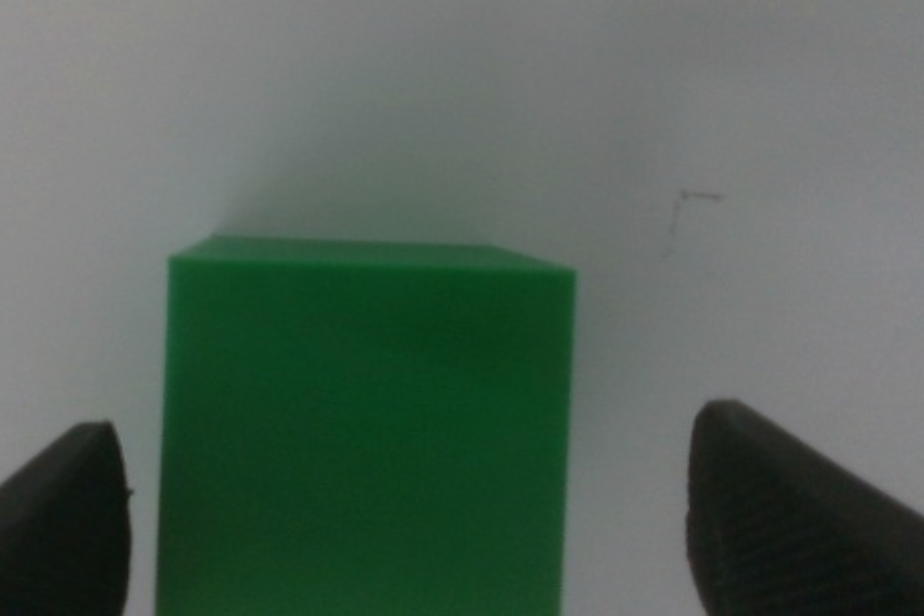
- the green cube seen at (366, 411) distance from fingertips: 1.1 centimetres.
